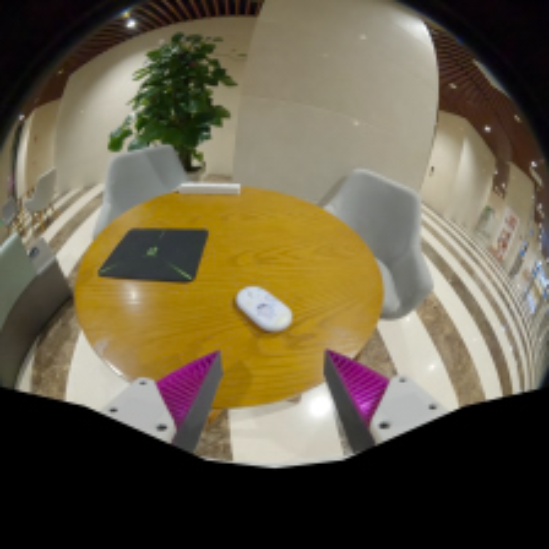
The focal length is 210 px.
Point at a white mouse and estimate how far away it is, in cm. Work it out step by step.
Pixel: (261, 307)
Edges: (242, 292), (289, 328)
Apparent size = √((289 - 242)² + (328 - 292)²) = 59 px
Actual size ≈ 10.1 cm
Depth = focal length · actual size / apparent size = 210 · 10.1 / 59 = 35.9 cm
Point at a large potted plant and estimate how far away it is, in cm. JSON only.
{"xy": [175, 106], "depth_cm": 114.4}
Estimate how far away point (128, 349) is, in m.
0.261
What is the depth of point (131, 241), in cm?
46.1
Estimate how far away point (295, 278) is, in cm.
44.7
